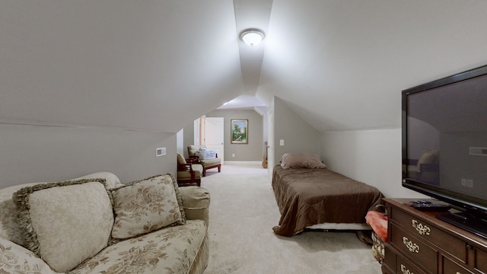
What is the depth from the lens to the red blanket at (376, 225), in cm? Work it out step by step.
Edge pixels: (366, 214), (387, 238)
Actual size across the view ≈ 29.6 cm
Size in the image = √((387 - 366)² + (238 - 214)²) = 32 px
Focal length ≈ 190 px
Distance from the camera = focal length · actual size / size in the image = 190 · 29.6 / 32 = 175.8 cm
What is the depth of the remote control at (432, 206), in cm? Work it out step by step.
Edge pixels: (408, 203), (450, 207)
Actual size across the view ≈ 28.4 cm
Size in the image = √((450 - 408)² + (207 - 203)²) = 42 px
Distance from the camera = focal length · actual size / size in the image = 190 · 28.4 / 42 = 128.5 cm
